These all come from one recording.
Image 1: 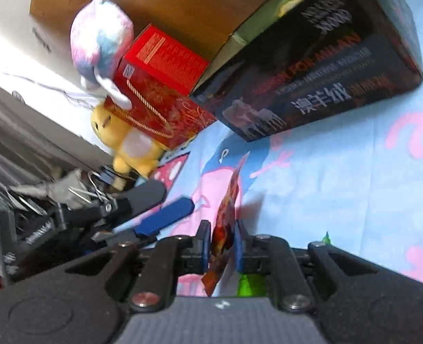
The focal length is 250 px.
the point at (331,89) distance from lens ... 15 centimeters.
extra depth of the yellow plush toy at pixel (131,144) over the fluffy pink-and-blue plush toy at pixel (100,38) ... 24 centimeters.
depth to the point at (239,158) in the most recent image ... 27 centimeters.
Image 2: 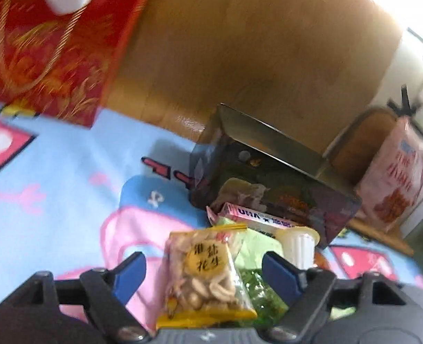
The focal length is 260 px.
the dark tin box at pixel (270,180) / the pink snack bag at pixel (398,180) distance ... 37 centimeters.
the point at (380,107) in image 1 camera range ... 13 centimeters.
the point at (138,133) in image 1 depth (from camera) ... 58 centimeters.
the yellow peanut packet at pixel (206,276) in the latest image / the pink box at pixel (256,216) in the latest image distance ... 12 centimeters.
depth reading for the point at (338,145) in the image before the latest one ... 15 centimeters.
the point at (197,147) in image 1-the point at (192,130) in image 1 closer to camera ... The point at (197,147) in image 1.
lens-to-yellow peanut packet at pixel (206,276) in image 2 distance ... 14 centimeters.
